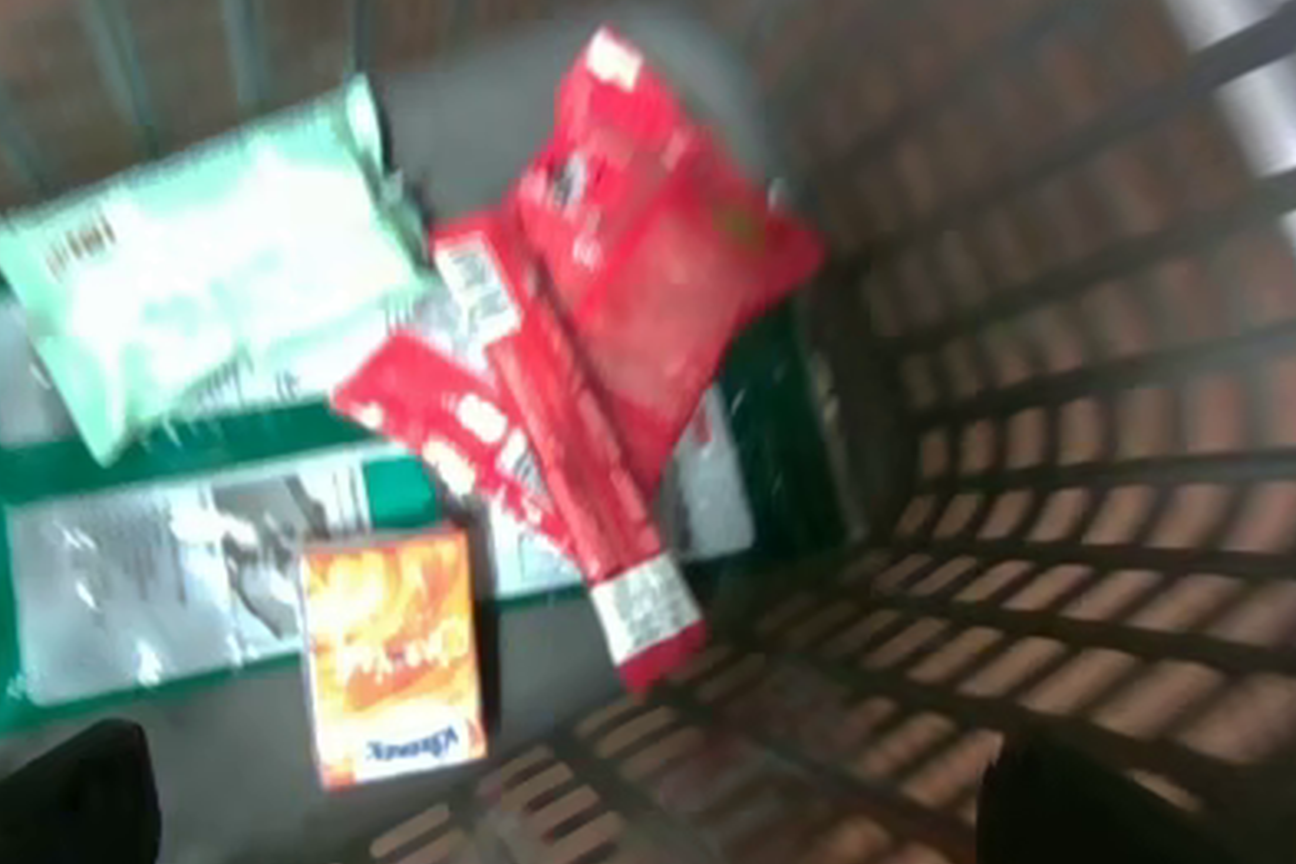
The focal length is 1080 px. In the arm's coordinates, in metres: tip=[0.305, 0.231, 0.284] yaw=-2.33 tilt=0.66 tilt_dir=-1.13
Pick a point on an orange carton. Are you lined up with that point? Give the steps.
Orange carton: at (390, 588)
Going straight down, the gripper lands at: (347, 630)
Error right in the image: about 0.013 m
Error up in the image: about 0.012 m
Image right, in the arm's axes = (cos(yaw), sin(yaw)) = (cos(-2.33), sin(-2.33)) = (-0.688, -0.725)
Image up, in the arm's axes = (-sin(yaw), cos(yaw)) = (0.725, -0.688)
Move = error right * image right + error up * image up = 0.013 * (-0.688, -0.725) + 0.012 * (0.725, -0.688) = (0.000, -0.018) m
Target = tip + move = (0.305, 0.231) + (0.000, -0.018) = (0.305, 0.213) m
Length of the move = sqrt(0.000^2 + (-0.018)^2) = 0.018 m
Lined up (within 0.02 m)? 0.018 < 0.02, so yes
